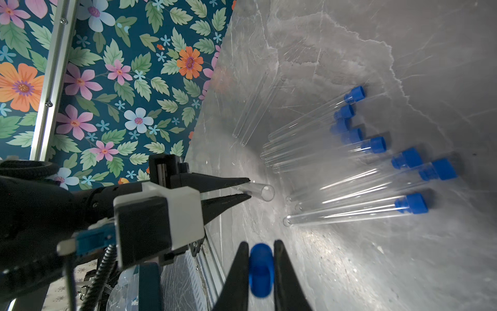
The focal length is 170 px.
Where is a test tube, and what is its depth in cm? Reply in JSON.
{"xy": [397, 205], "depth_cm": 15.5}
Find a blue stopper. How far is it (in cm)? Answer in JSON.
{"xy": [261, 263], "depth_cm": 8.3}
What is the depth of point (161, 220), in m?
0.10
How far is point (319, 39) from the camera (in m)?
0.28
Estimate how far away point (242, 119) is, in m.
0.41
